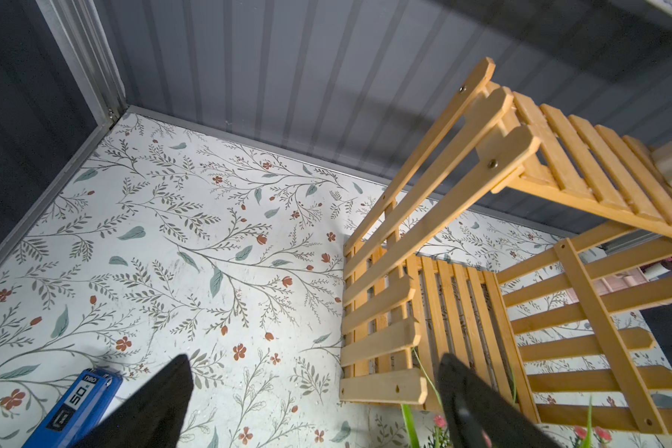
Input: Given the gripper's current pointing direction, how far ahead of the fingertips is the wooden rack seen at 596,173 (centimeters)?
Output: 10.5
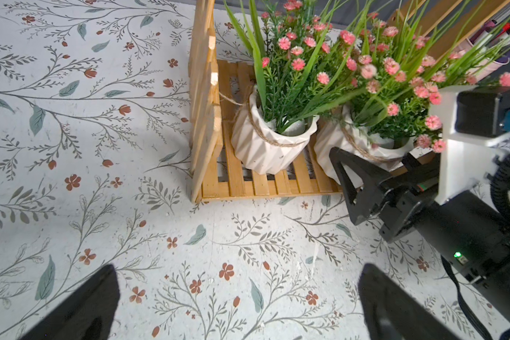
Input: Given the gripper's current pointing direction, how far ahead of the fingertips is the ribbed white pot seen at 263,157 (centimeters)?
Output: 18.5
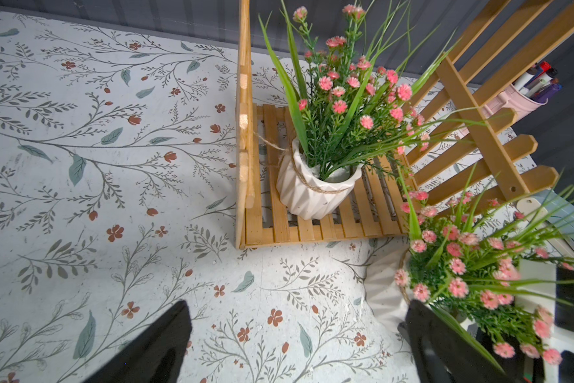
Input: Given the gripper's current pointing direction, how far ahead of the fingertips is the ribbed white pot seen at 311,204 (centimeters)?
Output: 15.5
